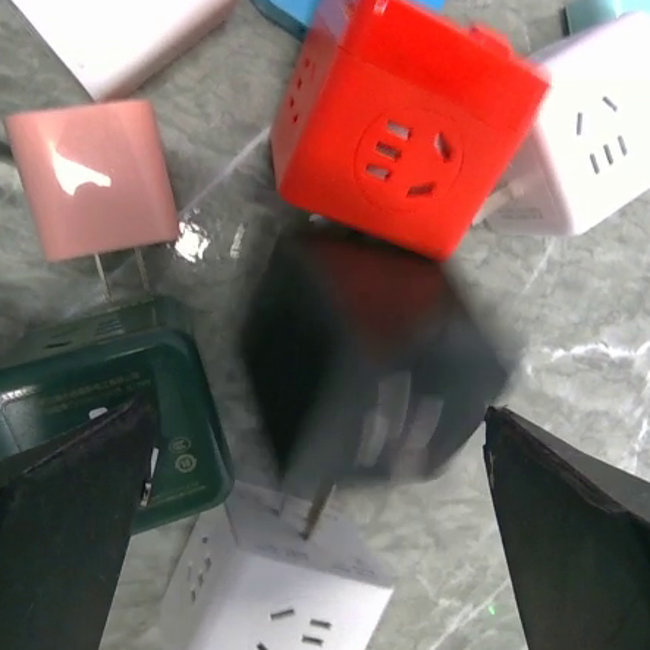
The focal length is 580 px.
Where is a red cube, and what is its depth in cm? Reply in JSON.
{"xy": [410, 118], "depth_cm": 15.3}
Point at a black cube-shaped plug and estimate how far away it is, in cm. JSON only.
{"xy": [366, 360], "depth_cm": 13.5}
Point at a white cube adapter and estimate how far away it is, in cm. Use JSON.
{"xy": [278, 616], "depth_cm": 18.1}
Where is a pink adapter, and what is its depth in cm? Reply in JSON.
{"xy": [94, 176], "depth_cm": 16.4}
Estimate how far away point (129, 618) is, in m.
0.23
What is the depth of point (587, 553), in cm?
8.7
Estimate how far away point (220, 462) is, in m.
0.16
